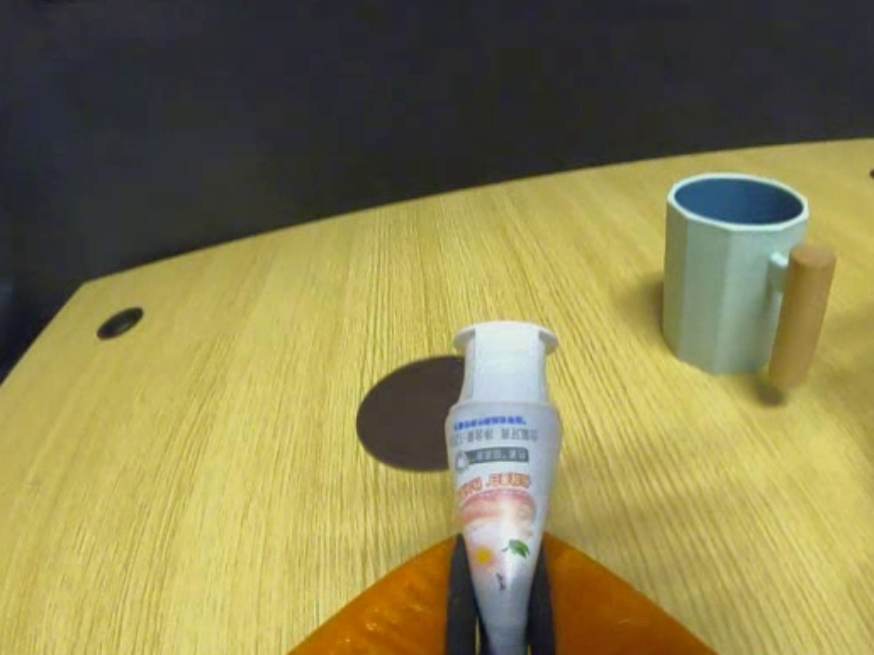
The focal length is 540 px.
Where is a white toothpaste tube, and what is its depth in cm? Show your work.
Position in the image: (504, 426)
Endpoints: (457, 504), (549, 504)
Size in the image = 549 - 457 = 92 px
Physical size ≈ 2.3 cm
Distance from the camera = focal length × physical size / size in the image = 540 × 2.3 / 92 = 13.5 cm
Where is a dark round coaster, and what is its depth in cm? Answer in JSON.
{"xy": [406, 404], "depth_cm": 33.5}
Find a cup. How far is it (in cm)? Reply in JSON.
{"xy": [745, 291], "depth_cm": 27.0}
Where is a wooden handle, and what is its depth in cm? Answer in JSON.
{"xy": [813, 260], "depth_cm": 22.0}
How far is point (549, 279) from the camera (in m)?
0.45
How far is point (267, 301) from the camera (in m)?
0.48
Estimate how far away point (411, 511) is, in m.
0.26
